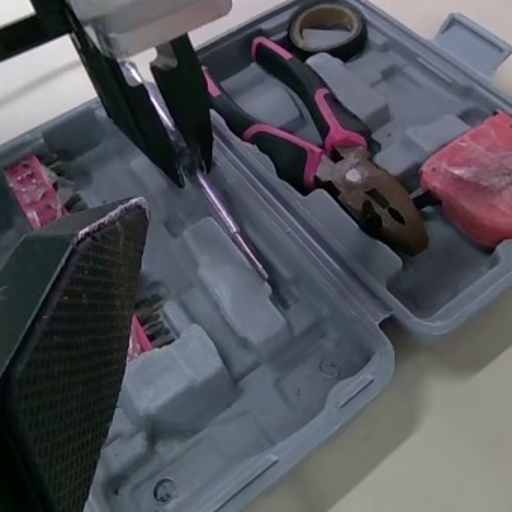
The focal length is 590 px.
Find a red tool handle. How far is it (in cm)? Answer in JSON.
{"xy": [339, 128], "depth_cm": 27.5}
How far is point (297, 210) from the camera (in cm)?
25.1
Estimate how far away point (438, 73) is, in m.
0.304
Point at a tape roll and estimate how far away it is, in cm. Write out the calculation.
Pixel: (333, 30)
Edge pixels: (289, 31), (366, 31)
Span in the image = 366 - 289 = 77 px
Actual span ≈ 4.3 cm
Distance = focal length * actual span / span in the image = 590 * 4.3 / 77 = 32.9 cm
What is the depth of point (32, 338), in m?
0.060
